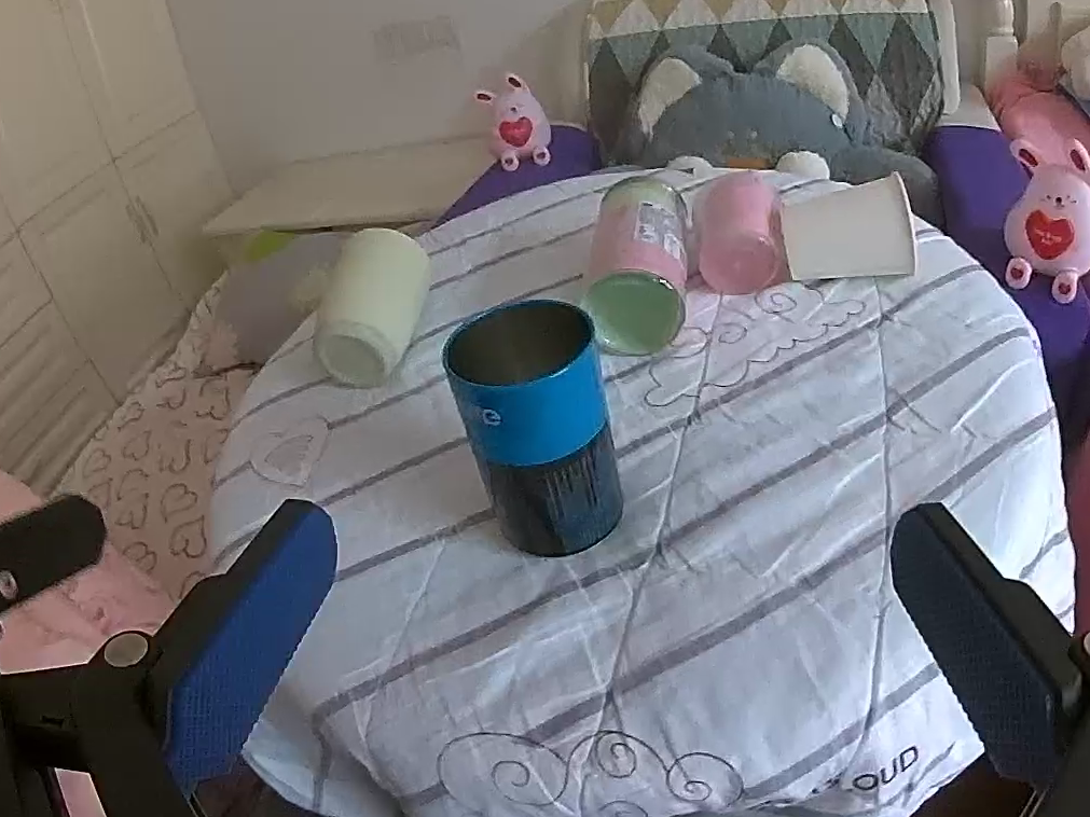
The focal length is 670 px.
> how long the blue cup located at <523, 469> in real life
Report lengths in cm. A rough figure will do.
Approximately 12 cm.
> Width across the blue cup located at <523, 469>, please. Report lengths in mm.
60 mm, roughly.
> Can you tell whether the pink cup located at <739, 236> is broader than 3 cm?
Yes.
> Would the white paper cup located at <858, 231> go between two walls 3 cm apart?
No.
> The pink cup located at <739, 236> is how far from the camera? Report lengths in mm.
443 mm from the camera.
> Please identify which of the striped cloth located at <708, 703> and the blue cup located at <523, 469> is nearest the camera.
That's the striped cloth.
